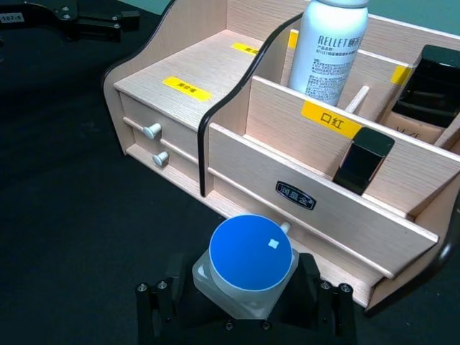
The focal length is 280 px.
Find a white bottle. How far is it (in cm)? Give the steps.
Pixel: (334, 24)
Edges: (299, 34), (356, 54)
Size in pixels = √((356 − 299)² + (54 − 34)²) = 60 px
Real size ≈ 4.2 cm
Distance from the camera = focal length × real size ÷ size in pixels = 280 × 4.2 ÷ 60 = 19.6 cm
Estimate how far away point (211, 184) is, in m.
0.26
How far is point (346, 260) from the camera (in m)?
0.21
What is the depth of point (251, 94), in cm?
24.1
